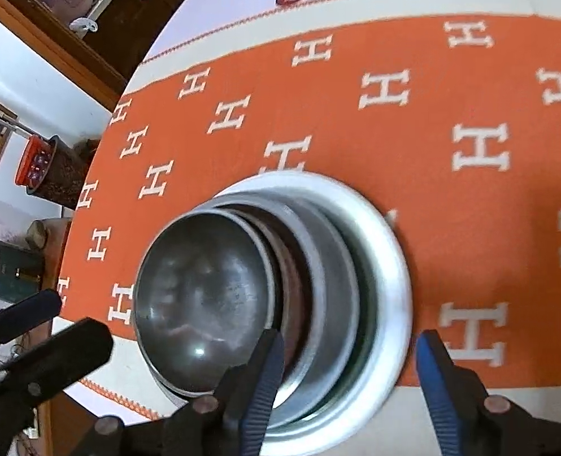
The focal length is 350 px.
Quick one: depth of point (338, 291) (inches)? 7.7in.
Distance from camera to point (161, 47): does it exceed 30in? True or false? False.
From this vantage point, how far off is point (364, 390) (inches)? 7.9in.
